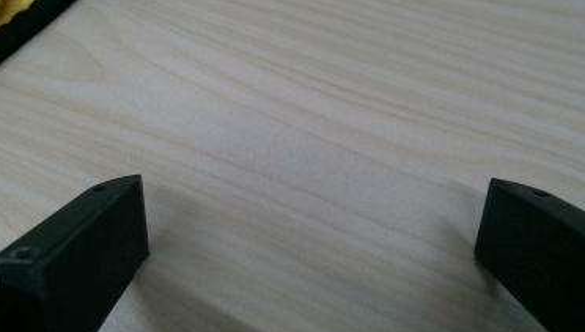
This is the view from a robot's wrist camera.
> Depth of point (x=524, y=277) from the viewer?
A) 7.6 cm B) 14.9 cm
A
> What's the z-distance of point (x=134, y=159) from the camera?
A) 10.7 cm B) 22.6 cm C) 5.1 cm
A
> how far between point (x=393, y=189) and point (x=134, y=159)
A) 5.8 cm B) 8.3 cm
B
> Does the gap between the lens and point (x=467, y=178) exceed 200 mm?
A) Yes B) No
B
